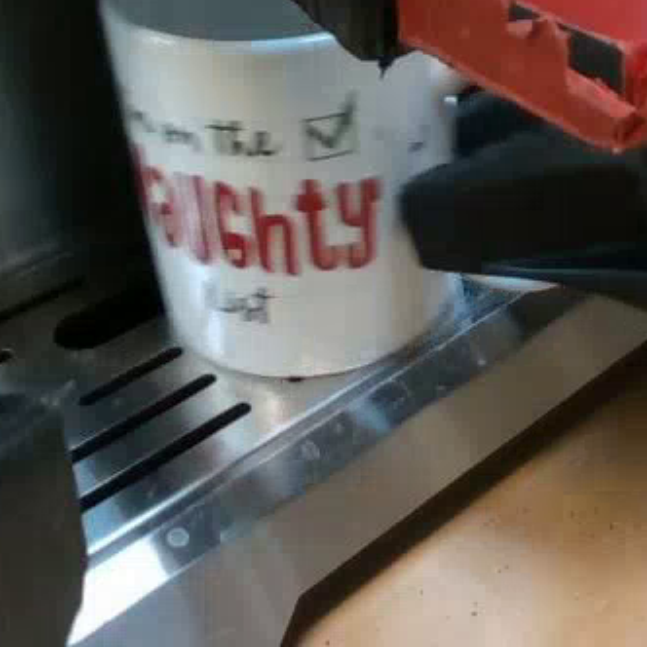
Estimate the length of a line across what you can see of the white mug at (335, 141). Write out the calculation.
True size: about 7.6 cm
Edge pixels: (139, 184), (448, 118)
Apparent size = sqrt((448 - 139)^2 + (184 - 118)^2) = 316 px
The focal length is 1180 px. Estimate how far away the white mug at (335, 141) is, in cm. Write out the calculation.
Depth = focal length * true size / apparent size = 1180 * 7.6 / 316 = 28.4 cm
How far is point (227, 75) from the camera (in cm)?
25.8
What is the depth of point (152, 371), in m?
0.309
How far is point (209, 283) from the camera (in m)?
0.295
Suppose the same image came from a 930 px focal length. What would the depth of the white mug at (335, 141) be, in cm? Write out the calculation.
Depth = focal length * true size / apparent size = 930 * 7.6 / 316 = 22.4 cm
